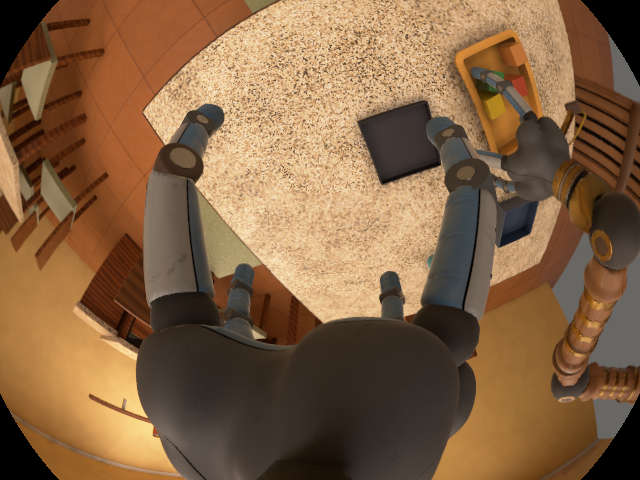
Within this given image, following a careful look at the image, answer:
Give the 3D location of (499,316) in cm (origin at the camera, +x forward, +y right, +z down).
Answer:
(229.0, 272.3, 116.1)

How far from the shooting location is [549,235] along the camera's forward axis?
474mm

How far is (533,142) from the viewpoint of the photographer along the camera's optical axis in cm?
14.5

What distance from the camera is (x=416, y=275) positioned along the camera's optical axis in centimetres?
60.1

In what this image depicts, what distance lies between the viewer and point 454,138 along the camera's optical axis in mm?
87

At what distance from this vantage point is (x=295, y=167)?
38.6 cm

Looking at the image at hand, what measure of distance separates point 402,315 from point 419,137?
319 millimetres

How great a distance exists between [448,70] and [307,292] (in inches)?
26.60

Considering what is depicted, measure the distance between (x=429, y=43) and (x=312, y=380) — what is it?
43.0 centimetres

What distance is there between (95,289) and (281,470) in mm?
2168

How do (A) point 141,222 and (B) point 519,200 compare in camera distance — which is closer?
(B) point 519,200

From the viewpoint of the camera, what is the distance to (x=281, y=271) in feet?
1.94

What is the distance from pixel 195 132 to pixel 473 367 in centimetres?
345.2

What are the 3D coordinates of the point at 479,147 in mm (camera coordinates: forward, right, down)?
(328, 331, -192)

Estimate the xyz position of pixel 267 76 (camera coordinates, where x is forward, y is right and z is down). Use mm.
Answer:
(269, -85, -266)

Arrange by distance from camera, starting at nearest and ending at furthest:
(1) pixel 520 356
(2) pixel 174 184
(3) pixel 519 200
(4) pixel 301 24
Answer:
(2) pixel 174 184, (4) pixel 301 24, (3) pixel 519 200, (1) pixel 520 356

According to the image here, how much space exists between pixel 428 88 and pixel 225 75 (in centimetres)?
34.6

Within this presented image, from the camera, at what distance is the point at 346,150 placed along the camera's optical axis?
1.185ft

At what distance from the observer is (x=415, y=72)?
0.25m

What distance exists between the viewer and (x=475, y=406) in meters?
1.65

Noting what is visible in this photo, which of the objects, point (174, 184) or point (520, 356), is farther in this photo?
point (520, 356)

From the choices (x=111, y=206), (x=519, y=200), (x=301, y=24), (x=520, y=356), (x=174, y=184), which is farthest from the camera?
(x=520, y=356)

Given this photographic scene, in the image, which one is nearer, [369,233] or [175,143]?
[175,143]
